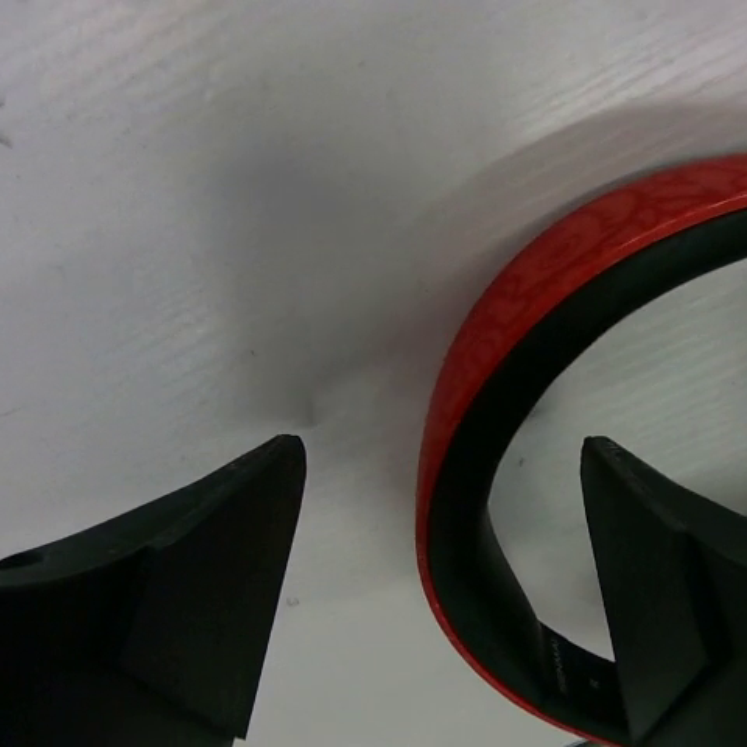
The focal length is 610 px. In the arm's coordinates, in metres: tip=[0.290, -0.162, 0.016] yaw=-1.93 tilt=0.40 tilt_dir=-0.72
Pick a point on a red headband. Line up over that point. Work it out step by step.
Red headband: at (585, 234)
Where the gripper would land: (440, 448)
Error right in the image ≈ 0.030 m
Error up in the image ≈ 0.054 m
Image right, in the arm's axes = (cos(yaw), sin(yaw)) = (cos(-1.93), sin(-1.93)) = (-0.352, -0.936)
Image up, in the arm's axes = (-sin(yaw), cos(yaw)) = (0.936, -0.352)
Move = error right · image right + error up · image up = 0.030 · (-0.352, -0.936) + 0.054 · (0.936, -0.352) = (0.040, -0.047) m
Target = tip + move = (0.290, -0.162) + (0.040, -0.047) = (0.330, -0.209) m
Length of the move = √(0.040² + (-0.047)²) = 0.062 m
Lined up before the move (within 0.02 m)? 0.062 ≥ 0.02, so no
